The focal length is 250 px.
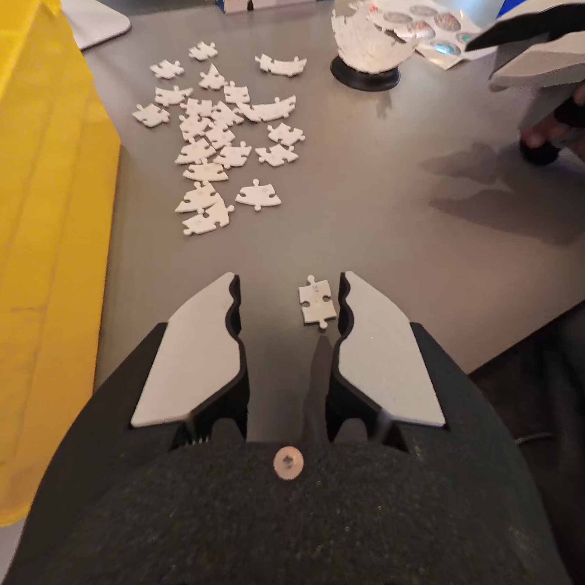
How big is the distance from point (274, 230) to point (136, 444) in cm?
18.0

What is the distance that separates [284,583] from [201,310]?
3.08 inches

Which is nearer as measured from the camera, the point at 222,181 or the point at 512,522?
the point at 512,522

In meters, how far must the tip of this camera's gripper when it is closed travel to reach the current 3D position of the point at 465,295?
0.151

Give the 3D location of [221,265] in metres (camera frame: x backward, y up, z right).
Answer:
(-0.195, 0.022, -0.057)

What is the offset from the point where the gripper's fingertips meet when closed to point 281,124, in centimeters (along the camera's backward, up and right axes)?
(-12.0, 17.0, -1.0)

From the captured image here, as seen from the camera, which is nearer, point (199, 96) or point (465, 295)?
point (465, 295)

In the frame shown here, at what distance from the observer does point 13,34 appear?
0.170 meters

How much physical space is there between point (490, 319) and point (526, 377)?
4.4 centimetres

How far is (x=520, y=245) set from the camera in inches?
8.71

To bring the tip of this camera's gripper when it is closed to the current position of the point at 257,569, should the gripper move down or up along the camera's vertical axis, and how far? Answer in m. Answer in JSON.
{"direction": "down", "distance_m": 0.052}

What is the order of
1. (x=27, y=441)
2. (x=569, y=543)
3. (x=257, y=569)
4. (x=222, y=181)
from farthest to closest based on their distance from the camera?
(x=222, y=181)
(x=569, y=543)
(x=27, y=441)
(x=257, y=569)

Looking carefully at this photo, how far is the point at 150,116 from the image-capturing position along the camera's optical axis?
256 mm

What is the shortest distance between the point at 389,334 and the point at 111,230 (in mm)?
226

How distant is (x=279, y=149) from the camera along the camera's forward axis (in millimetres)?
249

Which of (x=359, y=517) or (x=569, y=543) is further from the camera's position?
(x=569, y=543)

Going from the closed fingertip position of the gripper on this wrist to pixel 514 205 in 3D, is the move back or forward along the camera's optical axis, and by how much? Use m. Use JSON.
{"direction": "forward", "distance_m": 0.097}

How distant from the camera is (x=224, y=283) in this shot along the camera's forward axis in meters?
0.113

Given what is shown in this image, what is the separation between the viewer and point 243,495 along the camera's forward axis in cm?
4.5

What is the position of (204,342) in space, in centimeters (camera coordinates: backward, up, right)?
(-8.2, -1.7, -3.0)

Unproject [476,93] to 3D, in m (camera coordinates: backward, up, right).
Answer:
(-0.316, 0.256, 0.237)

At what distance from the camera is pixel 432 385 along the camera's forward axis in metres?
0.068

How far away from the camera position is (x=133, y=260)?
19.2 centimetres

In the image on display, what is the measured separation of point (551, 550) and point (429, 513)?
21 millimetres

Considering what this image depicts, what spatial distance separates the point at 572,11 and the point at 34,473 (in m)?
0.417

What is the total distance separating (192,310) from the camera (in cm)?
9.7

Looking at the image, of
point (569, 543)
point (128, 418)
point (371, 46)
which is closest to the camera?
point (128, 418)
